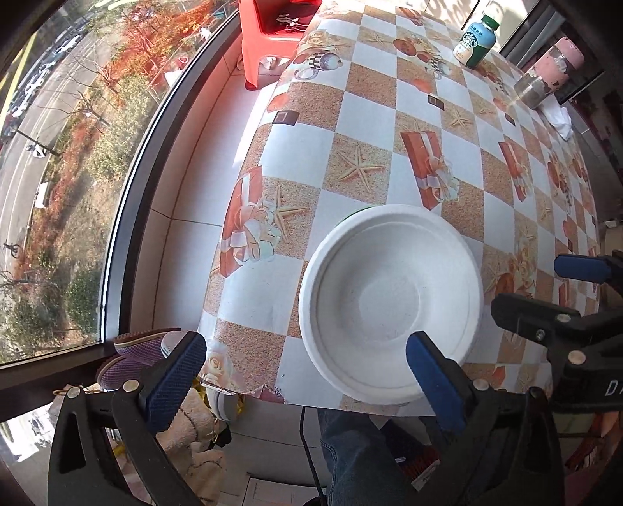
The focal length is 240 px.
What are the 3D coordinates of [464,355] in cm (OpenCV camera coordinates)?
(11.3, 6.4, 13.4)

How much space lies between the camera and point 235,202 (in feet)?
0.681

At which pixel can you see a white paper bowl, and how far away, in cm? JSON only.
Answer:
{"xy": [389, 300], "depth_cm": 19.3}

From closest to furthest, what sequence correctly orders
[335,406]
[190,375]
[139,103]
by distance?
[190,375] < [335,406] < [139,103]

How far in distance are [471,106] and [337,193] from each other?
275mm

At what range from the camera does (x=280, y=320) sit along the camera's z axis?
196 mm

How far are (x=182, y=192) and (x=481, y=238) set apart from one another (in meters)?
0.857

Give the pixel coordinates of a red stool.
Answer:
[273,39]

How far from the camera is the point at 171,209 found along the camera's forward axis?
72.5 cm

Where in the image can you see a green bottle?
(477,43)

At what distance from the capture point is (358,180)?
212 mm

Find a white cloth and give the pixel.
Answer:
(557,117)

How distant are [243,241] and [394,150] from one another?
0.581 ft

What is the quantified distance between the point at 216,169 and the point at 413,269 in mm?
774

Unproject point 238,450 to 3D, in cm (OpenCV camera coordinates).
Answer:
(-25.6, 69.2, 67.1)

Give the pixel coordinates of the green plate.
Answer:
[351,214]

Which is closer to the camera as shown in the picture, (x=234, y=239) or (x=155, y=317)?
(x=234, y=239)

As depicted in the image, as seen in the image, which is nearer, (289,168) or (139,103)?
(289,168)

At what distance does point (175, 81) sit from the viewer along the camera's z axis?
589mm

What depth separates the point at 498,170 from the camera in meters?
0.222

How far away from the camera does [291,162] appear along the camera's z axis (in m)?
0.208

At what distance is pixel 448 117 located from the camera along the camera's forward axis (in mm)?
225

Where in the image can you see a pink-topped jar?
(545, 74)
